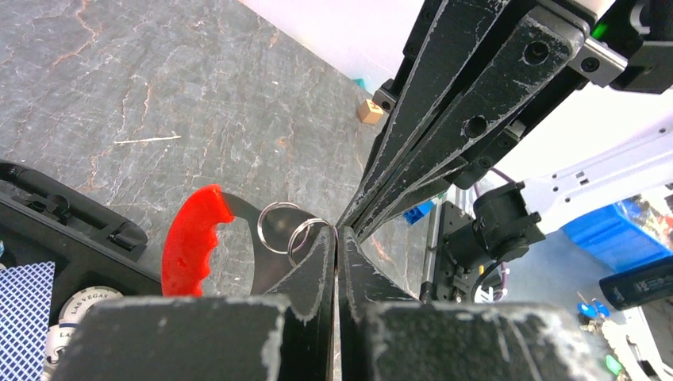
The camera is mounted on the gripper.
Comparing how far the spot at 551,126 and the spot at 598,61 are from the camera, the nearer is the spot at 598,61.
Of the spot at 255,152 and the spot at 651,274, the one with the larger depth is the spot at 651,274.
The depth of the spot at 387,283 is 9 cm.
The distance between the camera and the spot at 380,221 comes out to 16 cm.
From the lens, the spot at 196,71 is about 48 cm away.
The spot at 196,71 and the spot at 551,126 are 65 cm apart.
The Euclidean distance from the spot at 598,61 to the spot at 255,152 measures 39 cm.
